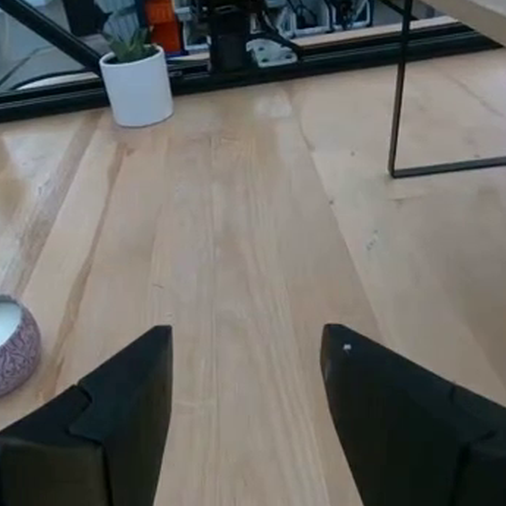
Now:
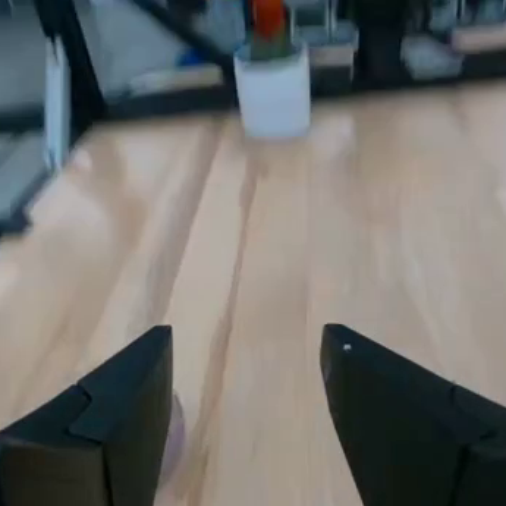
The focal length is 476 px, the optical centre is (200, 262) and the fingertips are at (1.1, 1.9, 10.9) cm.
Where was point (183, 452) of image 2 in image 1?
[41, 366]
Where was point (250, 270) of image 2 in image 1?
[110, 227]
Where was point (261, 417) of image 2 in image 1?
[108, 332]
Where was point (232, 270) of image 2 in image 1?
[95, 228]
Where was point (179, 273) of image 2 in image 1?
[50, 235]
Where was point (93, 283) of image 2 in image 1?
out of view
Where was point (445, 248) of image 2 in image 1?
[265, 197]
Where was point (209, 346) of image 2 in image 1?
[70, 287]
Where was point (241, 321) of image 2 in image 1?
[98, 265]
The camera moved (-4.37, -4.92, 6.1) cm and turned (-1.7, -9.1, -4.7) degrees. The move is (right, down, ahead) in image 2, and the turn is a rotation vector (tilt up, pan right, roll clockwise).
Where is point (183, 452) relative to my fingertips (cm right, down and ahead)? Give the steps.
Same point in image 1: (41, 366)
Lens distortion: small
With the camera's turn undone = (41, 366) rotated by (1.7, 9.1, 4.7) degrees = (115, 338)
Shift in y = 338 − 452 = -114 px
Pixels from centre = 338 − 262 = 76 px
Depth = (focal length × move down − pixels from centre × move ahead) ÷ shift = (476 × (-4.92) − 76 × 6.1) ÷ (-114) = (-2341.92 − 463.6) ÷ (-114) = -2805.52 ÷ (-114) = 24.6 cm
Right of the camera = (x − centre x) × depth ÷ focal length = (183 − 200) × 24.6 ÷ 476 = -0.9 cm
Down from the camera = (y − centre y) × depth ÷ focal length = (452 − 262) × 24.6 ÷ 476 = 9.8 cm
Offset = (right, down, depth) − fingertips = (-0.9, 9.8, 24.6) − (1.1, 1.9, 10.9) = (-2.0, 7.9, 13.7) cm
Between the fingers? no
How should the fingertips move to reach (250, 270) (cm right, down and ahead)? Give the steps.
Same point in image 1: (110, 227)
Lens distortion: small
With the camera's turn undone = (110, 227) rotated by (1.7, 9.1, 4.7) degrees = (190, 209)
Shift in y = 209 − 270 = -61 px
Pixels from centre = 209 − 262 = -53 px
Depth = (focal length × move down − pixels from centre × move ahead) ÷ shift = (476 × (-4.92) − (-53) × 6.1) ÷ (-61) = (-2341.92 − (-323.3)) ÷ (-61) = -2018.62 ÷ (-61) = 33.1 cm
Right of the camera = (x − centre x) × depth ÷ focal length = (250 − 200) × 33.1 ÷ 476 = 3.5 cm
Down from the camera = (y − centre y) × depth ÷ focal length = (270 − 262) × 33.1 ÷ 476 = 0.6 cm
Offset = (right, down, depth) − fingertips = (3.5, 0.6, 33.1) − (1.1, 1.9, 10.9) = (2.4, -1.3, 22.2) cm
Between the fingers? no
